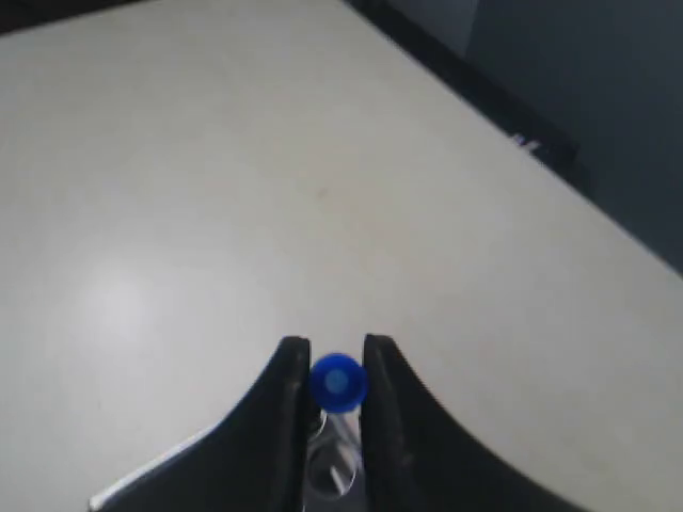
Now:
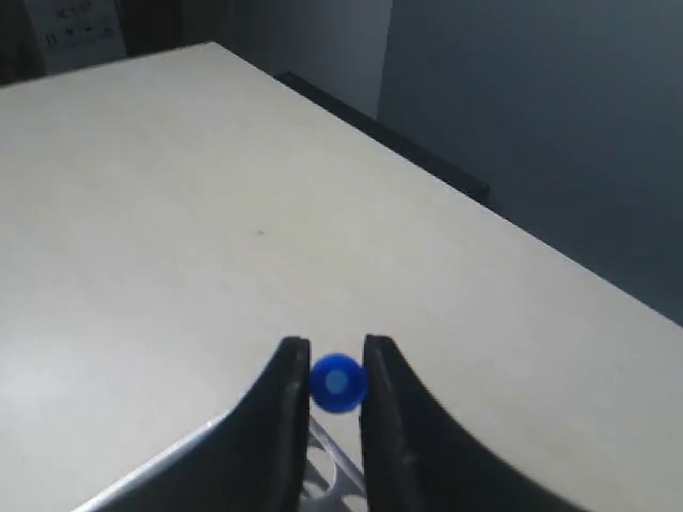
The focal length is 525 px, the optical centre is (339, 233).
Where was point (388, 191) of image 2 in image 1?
[460, 155]
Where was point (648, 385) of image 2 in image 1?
out of view
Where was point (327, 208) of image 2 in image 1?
[392, 169]
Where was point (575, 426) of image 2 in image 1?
[614, 433]
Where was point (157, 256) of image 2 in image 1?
[222, 205]
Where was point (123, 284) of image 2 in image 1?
[189, 230]
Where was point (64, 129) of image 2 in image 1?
[148, 62]
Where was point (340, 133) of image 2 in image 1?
[419, 85]
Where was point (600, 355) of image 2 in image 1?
[657, 362]
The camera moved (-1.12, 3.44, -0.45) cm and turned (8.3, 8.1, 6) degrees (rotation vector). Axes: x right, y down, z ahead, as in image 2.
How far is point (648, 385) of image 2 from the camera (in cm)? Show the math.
Same point in image 1: out of view, so can't triangulate
Estimated depth ≈ 36.9 cm
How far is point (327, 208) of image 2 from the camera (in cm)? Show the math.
Same point in image 1: (392, 169)
Lens distortion: small
Corrected for the turn = (392, 169) rotated by (-8.3, -8.1, -6) degrees = (315, 244)
Parallax in y = 244 - 208 = 36 px
Pixels from centre = 244 - 233 = 11 px
Depth = (focal length * move down - pixels from centre * move ahead) / parallax = (525 * 3.44 - 11 * (-0.45)) / 36 = (1806 - (-4.95)) / 36 = 1810.95 / 36 = 50.3 cm
